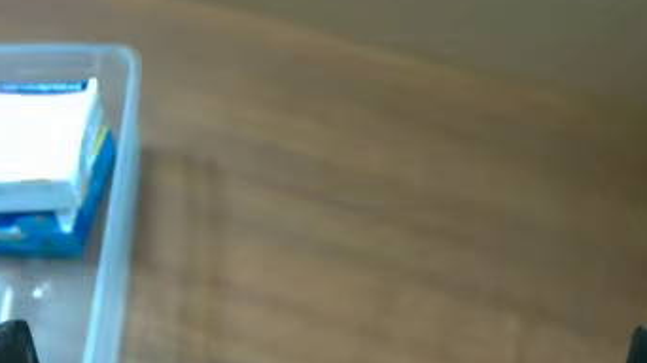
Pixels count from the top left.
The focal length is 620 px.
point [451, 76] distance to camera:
65 centimetres
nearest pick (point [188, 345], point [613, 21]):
Point [188, 345]
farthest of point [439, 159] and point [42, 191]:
Point [439, 159]
